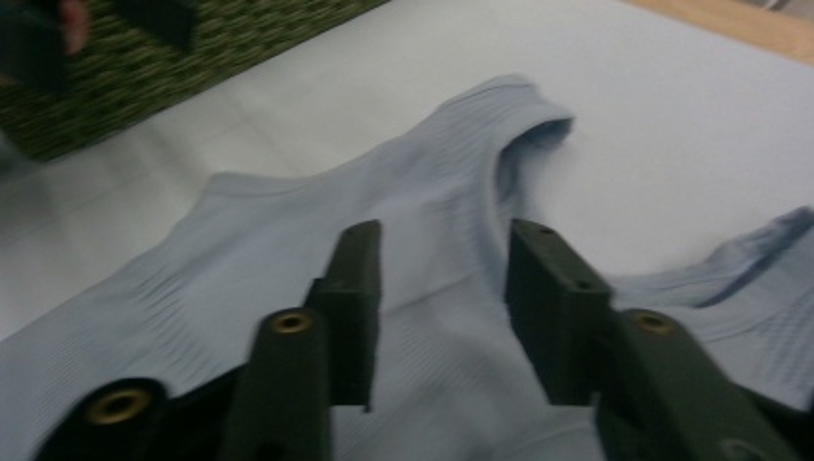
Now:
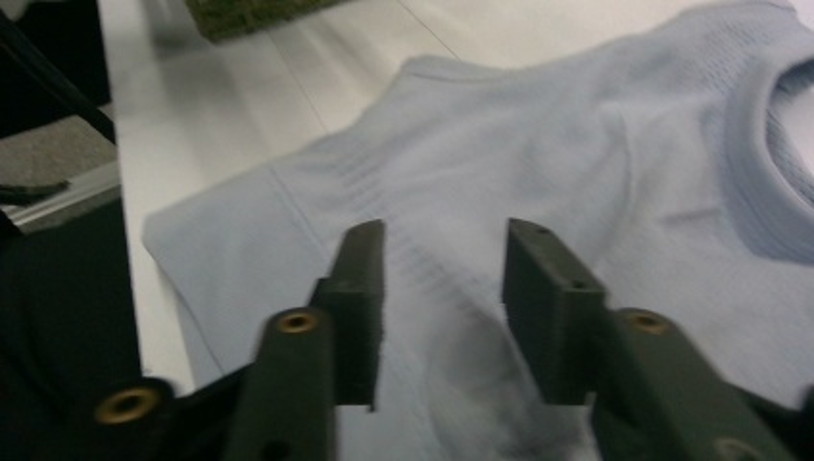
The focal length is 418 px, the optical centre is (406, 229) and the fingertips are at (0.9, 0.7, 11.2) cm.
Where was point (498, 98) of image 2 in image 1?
[289, 209]
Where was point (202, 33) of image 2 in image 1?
[24, 157]
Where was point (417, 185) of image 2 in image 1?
[222, 294]
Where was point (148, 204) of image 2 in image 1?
out of view
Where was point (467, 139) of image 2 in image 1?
[263, 250]
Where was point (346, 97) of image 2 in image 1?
[168, 207]
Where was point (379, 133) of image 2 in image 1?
[178, 257]
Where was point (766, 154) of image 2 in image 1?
[495, 228]
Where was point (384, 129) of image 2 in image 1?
[184, 252]
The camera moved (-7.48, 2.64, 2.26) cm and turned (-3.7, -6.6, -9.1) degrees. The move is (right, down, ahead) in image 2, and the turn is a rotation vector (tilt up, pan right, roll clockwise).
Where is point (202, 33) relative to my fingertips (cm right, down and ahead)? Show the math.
Match in image 1: (24, 157)
Lens distortion: small
Without the rotation = (24, 157) rotated by (3.7, 6.6, 9.1) degrees = (115, 85)
Disparity in x = 115 - 202 = -87 px
Pixels from centre = 115 - 406 = -291 px
Depth = (focal length * move right - pixels from centre * move ahead) / disparity = (418 * (-7.48) - (-291) * 2.26) / (-87) = (-3126.64 - (-657.66)) / (-87) = -2468.98 / (-87) = 28.4 cm
Right of the camera ~ -14.0 cm
Down from the camera ~ -13.5 cm
Offset = (right, down, depth) - fingertips = (-14.0, -13.5, 28.4) - (0.9, 0.7, 11.2) = (-14.9, -14.2, 17.2) cm
Would the fingertips close on that exact spot? no
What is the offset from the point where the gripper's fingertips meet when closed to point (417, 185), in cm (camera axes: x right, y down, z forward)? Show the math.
Match in image 1: (222, 294)
Lens distortion: small
Without the rotation = (222, 294) rotated by (3.7, 6.6, 9.1) degrees = (272, 240)
Disparity in x = 272 - 417 = -145 px
Pixels from centre = 272 - 406 = -134 px
Depth = (focal length * move right - pixels from centre * move ahead) / disparity = (418 * (-7.48) - (-134) * 2.26) / (-145) = (-3126.64 - (-302.84)) / (-145) = -2823.8 / (-145) = 19.5 cm
Right of the camera = (x - centre x) * depth / focal length = (417 - 406) * 19.5 / 418 = 0.5 cm
Down from the camera = (y - centre y) * depth / focal length = (185 - 229) * 19.5 / 418 = -2.1 cm
Offset = (right, down, depth) - fingertips = (0.5, -2.1, 19.5) - (0.9, 0.7, 11.2) = (-0.4, -2.8, 8.3) cm
Would the fingertips close on that exact spot? no
